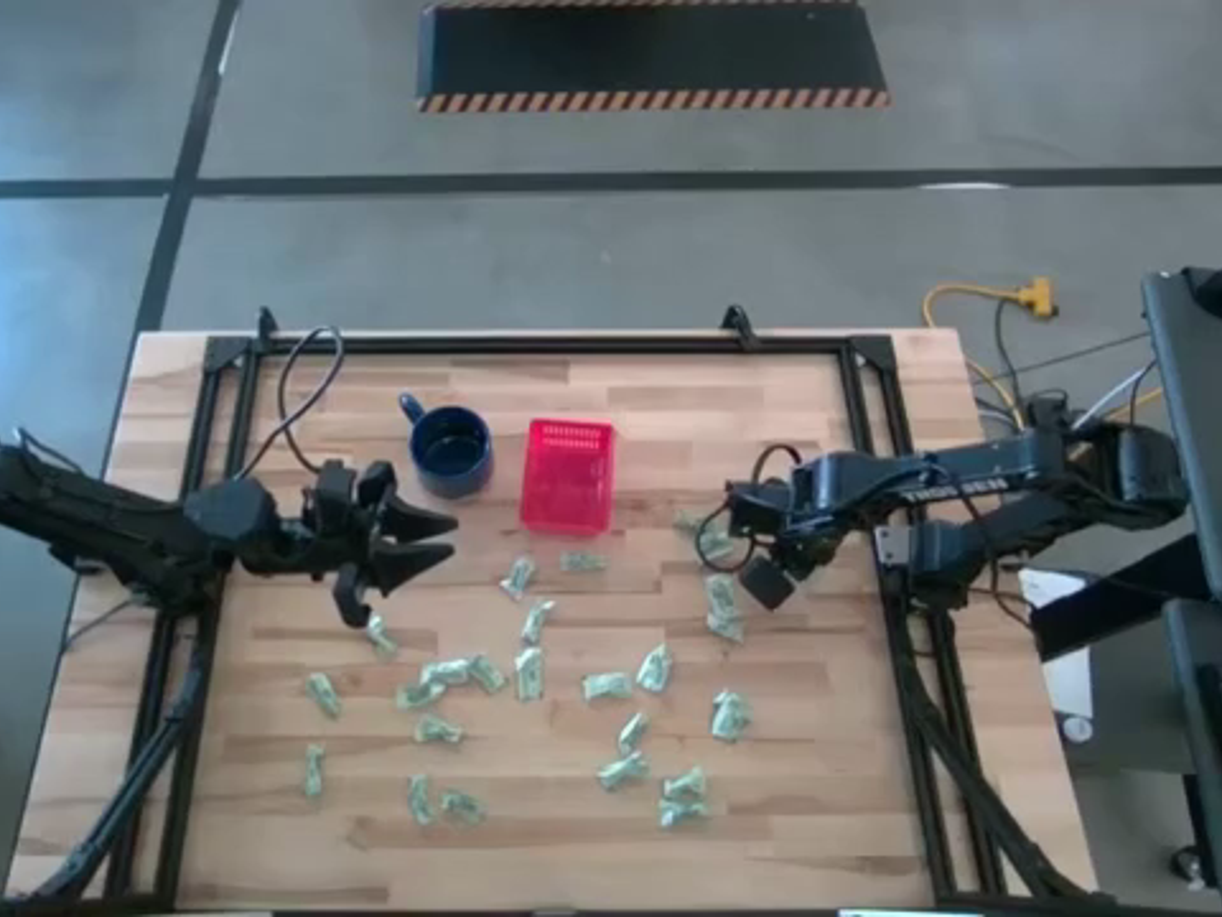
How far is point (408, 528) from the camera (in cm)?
81.1
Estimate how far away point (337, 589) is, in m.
0.707
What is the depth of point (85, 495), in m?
0.740
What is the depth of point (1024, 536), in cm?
79.5
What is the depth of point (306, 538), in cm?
76.7
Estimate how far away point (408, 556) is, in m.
0.764
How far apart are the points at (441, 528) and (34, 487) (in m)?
0.365
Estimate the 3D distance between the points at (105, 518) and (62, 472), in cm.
5.5
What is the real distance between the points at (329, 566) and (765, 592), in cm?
50.3
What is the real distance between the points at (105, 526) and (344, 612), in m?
0.243
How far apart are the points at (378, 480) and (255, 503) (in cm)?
14.0
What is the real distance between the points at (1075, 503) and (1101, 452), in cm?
6.3
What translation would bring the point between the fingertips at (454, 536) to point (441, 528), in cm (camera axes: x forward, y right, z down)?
1.6, -1.4, -0.6
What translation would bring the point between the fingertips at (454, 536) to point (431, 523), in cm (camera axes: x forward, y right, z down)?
1.4, -2.4, -1.1
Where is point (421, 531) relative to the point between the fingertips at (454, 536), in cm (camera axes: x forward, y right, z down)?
2.4, -3.5, -0.3
